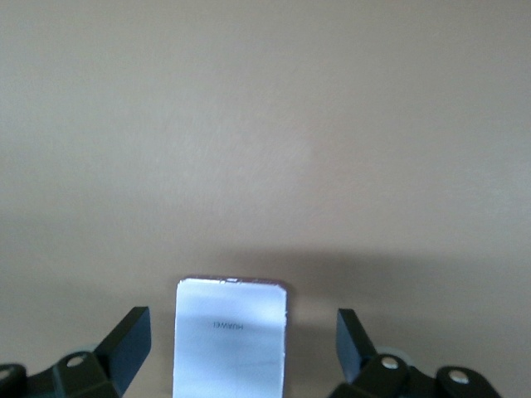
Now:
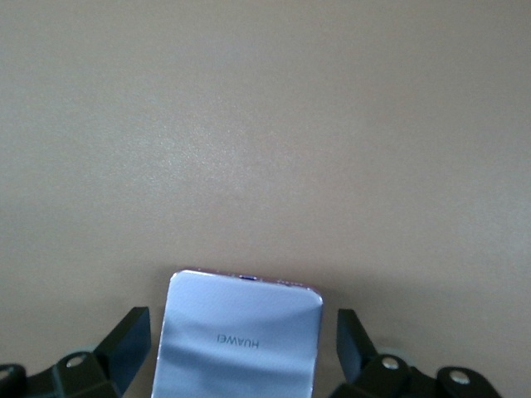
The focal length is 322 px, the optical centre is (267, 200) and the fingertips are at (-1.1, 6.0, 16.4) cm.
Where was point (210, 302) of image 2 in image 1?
[206, 299]
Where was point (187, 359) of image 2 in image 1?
[195, 340]
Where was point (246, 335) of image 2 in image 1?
[234, 321]
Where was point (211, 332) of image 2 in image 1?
[209, 321]
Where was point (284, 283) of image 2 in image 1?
[258, 282]
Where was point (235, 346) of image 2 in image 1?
[226, 329]
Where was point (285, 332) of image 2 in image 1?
[261, 317]
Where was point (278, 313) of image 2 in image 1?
[254, 304]
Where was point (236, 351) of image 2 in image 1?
[228, 333]
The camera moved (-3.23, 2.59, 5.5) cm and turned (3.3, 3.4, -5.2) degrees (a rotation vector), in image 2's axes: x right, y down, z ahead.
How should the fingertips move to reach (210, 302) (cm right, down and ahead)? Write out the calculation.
Same point in image 1: (206, 299)
Lens distortion: small
Corrected for the turn = (206, 299) rotated by (-3.3, -3.4, 5.2) degrees = (175, 314)
Shift in x = 175 - 210 = -35 px
Pixels from centre = 175 - 267 = -92 px
Depth = (focal length × move right - pixels from centre × move ahead) / shift = (322 × (-3.23) - (-92) × 5.5) / (-35) = (-1040.06 - (-506)) / (-35) = -534.06 / (-35) = 15.3 cm
Right of the camera = (x - centre x) × depth / focal length = (210 - 267) × 15.3 / 322 = -2.7 cm
Down from the camera = (y - centre y) × depth / focal length = (302 - 200) × 15.3 / 322 = 4.8 cm
From the fingertips = (right, down, depth) - fingertips = (-2.7, 4.8, 15.3) - (-1.1, 6.0, 16.4) = (-1.6, -1.2, -1.1) cm
Between the fingers? maybe
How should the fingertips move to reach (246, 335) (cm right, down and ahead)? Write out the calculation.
Same point in image 1: (234, 321)
Lens distortion: small
Corrected for the turn = (234, 321) rotated by (-3.3, -3.4, 5.2) degrees = (201, 339)
Shift in x = 201 - 246 = -45 px
Pixels from centre = 201 - 267 = -66 px
Depth = (focal length × move right - pixels from centre × move ahead) / shift = (322 × (-3.23) - (-66) × 5.5) / (-45) = (-1040.06 - (-363)) / (-45) = -677.06 / (-45) = 15.0 cm
Right of the camera = (x - centre x) × depth / focal length = (246 - 267) × 15.0 / 322 = -1.0 cm
Down from the camera = (y - centre y) × depth / focal length = (335 - 200) × 15.0 / 322 = 6.3 cm
From the fingertips = (right, down, depth) - fingertips = (-1.0, 6.3, 15.0) - (-1.1, 6.0, 16.4) = (0.1, 0.3, -1.4) cm
Between the fingers? yes
